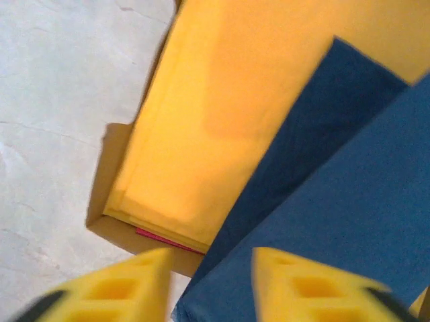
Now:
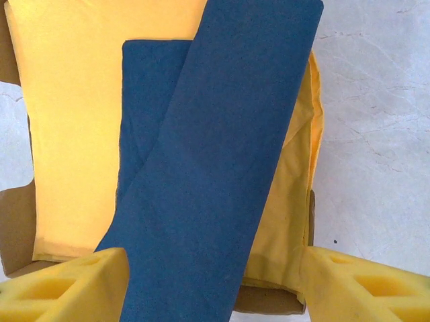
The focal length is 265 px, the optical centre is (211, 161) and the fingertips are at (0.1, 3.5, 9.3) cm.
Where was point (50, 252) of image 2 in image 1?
[129, 211]
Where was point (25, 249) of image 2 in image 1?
[103, 199]
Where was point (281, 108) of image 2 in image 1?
out of view
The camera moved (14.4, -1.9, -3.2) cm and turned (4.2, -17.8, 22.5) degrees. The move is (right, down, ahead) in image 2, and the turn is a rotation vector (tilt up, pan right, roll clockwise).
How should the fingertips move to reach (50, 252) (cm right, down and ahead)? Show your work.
Match in image 1: (129, 211)
Lens distortion: small
Corrected for the turn = (129, 211) rotated by (-4.2, 17.8, -22.5) degrees = (240, 241)
Disparity in x = 240 − 50 = 190 px
Pixels from centre = 240 − 211 = 29 px
Depth = (focal length × move right − pixels from centre × move ahead) / disparity = (265 × 14.4 − 29 × (-3.2)) / 190 = (3816 − (-92.8)) / 190 = 3908.8 / 190 = 20.6 cm
Right of the camera ≈ -12.7 cm
Down from the camera ≈ 7.2 cm
From the fingertips = (right, down, depth) − fingertips = (-12.7, 7.2, 20.6) − (0.1, 3.5, 9.3) = (-12.8, 3.7, 11.3) cm
Between the fingers? no
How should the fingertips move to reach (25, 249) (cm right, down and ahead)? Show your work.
Match in image 1: (103, 199)
Lens distortion: small
Corrected for the turn = (103, 199) rotated by (-4.2, 17.8, -22.5) degrees = (213, 237)
Disparity in x = 213 − 25 = 188 px
Pixels from centre = 213 − 211 = 2 px
Depth = (focal length × move right − pixels from centre × move ahead) / disparity = (265 × 14.4 − 2 × (-3.2)) / 188 = (3816 − (-6.4)) / 188 = 3822.4 / 188 = 20.3 cm
Right of the camera ≈ -14.4 cm
Down from the camera ≈ 6.9 cm
From the fingertips = (right, down, depth) − fingertips = (-14.4, 6.9, 20.3) − (0.1, 3.5, 9.3) = (-14.5, 3.4, 11.0) cm
Between the fingers? no
